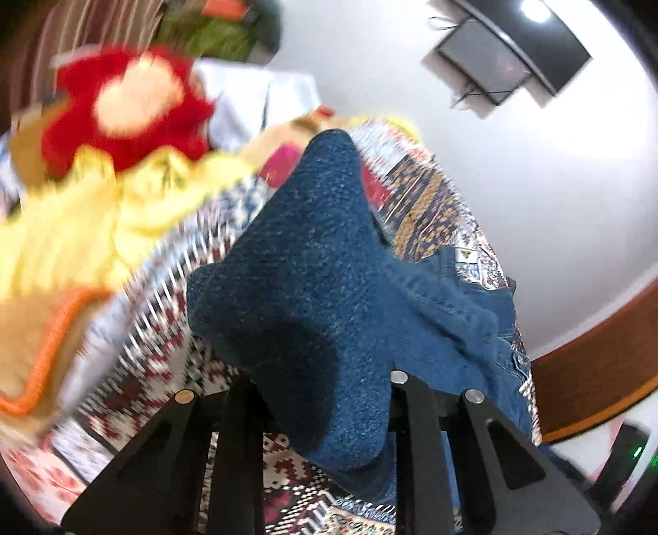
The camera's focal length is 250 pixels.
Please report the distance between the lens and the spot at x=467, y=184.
119.0 cm
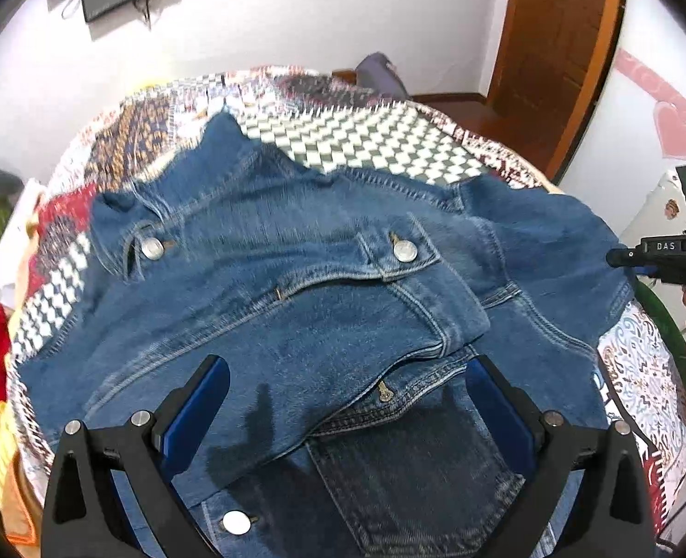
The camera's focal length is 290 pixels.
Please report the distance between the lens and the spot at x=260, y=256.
19.2 cm
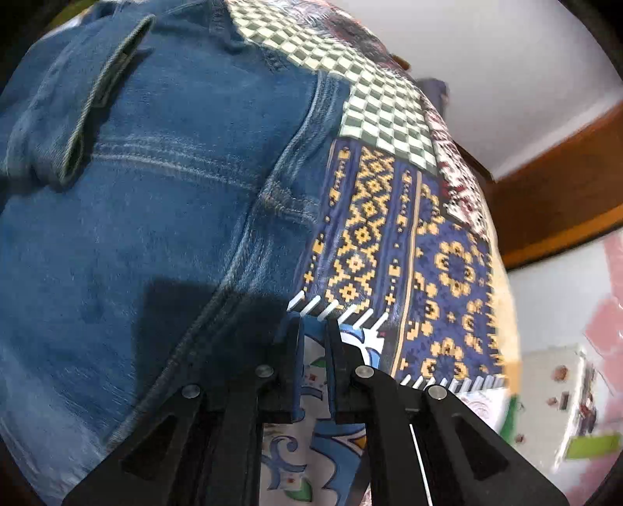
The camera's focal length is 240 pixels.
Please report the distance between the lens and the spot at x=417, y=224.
15.4 cm
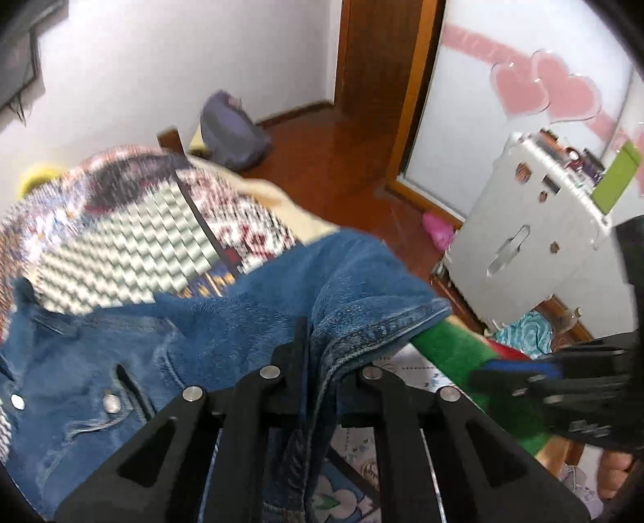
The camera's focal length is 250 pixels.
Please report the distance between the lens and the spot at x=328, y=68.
159.0 cm
